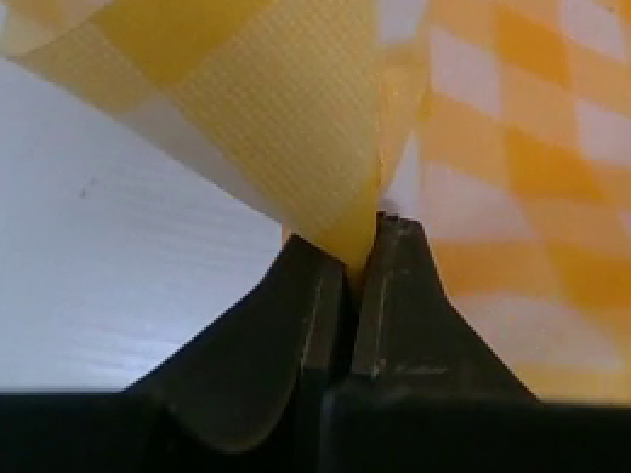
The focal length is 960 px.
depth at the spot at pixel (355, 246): 12.5 centimetres
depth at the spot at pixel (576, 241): 27.8 centimetres
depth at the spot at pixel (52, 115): 27.7 centimetres
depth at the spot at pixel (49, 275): 29.5 centimetres
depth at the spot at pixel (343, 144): 12.1 centimetres
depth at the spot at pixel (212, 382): 8.5 centimetres
